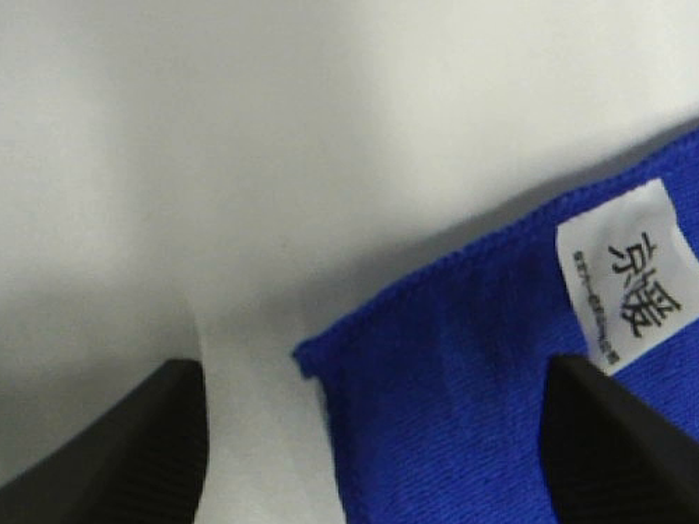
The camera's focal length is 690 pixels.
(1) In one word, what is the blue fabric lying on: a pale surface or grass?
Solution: surface
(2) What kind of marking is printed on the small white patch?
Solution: black Chinese characters
(3) How far does the spot at pixel 640,225 lie from the point of view of this shot in meters?
Solution: Approx. 0.136 meters.
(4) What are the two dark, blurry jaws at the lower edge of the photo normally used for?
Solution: gripping objects
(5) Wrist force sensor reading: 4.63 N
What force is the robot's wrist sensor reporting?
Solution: 4.63 N
